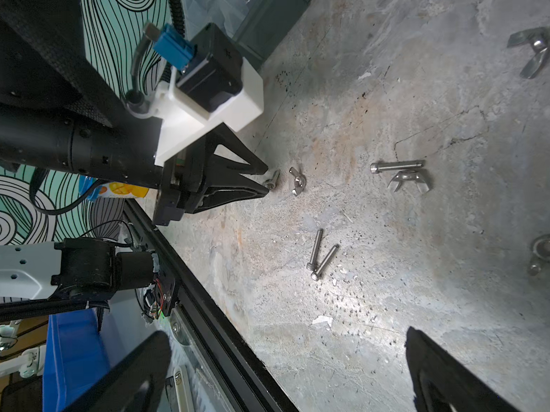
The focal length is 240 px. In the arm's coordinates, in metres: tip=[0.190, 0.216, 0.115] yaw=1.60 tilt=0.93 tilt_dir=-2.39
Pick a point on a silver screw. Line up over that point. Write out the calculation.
Silver screw: pixel (330, 254)
Where the gripper would land: (383, 305)
Gap right in the picture ≈ -0.041 m
Gap up in the picture ≈ 0.035 m
Picture right, in the arm's axes = (cos(yaw), sin(yaw)) = (cos(1.60), sin(1.60)) = (-0.029, 1.000)
Picture up, in the arm's axes = (-sin(yaw), cos(yaw)) = (-1.000, -0.029)
Move = gap right * picture right + gap up * picture up = -0.041 * (-0.029, 1.000) + 0.035 * (-1.000, -0.029) = (-0.034, -0.042) m
New position = tip + move = (0.190, 0.216) + (-0.034, -0.042) = (0.156, 0.174) m
Distance to move = sqrt((-0.034)^2 + (-0.042)^2) = 0.054 m
Lined up to begin with (within 0.02 m)? 0.054 >= 0.02, so no
